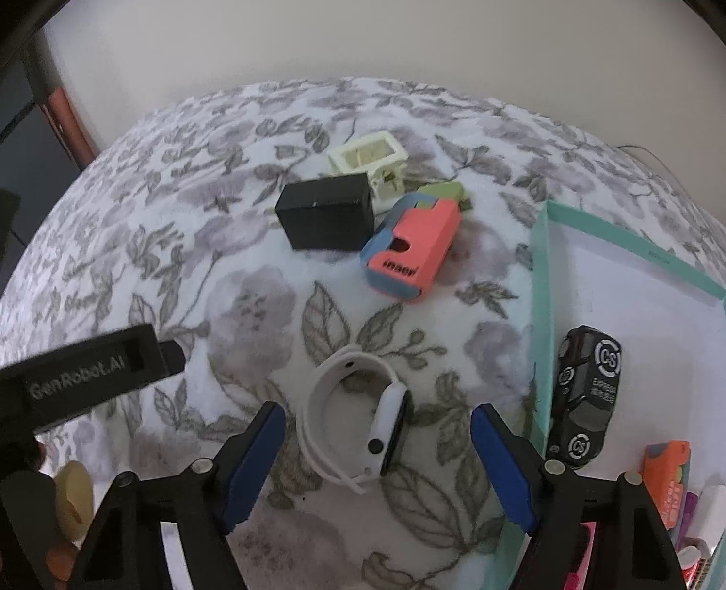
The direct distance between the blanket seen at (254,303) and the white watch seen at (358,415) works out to 9.0 centimetres.
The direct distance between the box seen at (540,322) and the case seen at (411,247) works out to 7.8 centimetres.
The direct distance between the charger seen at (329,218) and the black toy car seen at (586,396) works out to 15.7 centimetres.
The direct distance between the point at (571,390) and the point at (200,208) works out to 29.2 centimetres.
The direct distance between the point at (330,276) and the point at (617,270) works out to 20.5 centimetres.
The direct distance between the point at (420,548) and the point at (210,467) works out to 10.0 centimetres.
